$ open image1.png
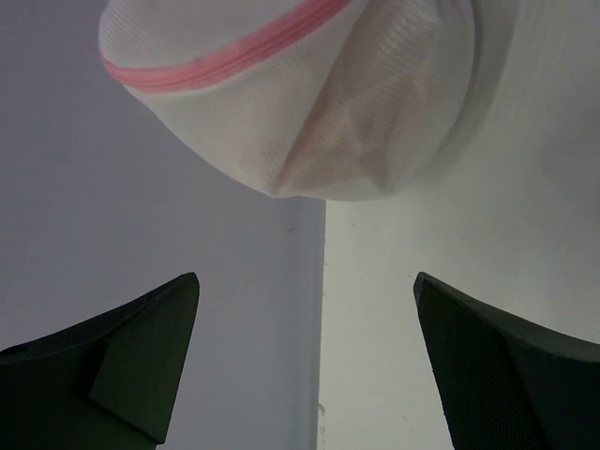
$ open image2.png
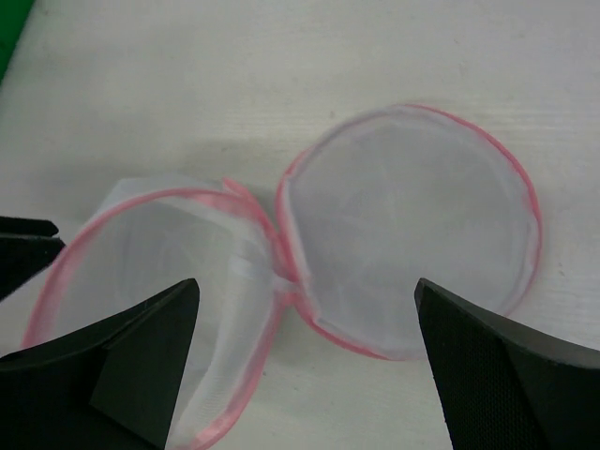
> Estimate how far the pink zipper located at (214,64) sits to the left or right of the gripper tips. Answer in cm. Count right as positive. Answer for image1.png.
-3
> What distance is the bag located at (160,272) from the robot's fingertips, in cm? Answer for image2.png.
25
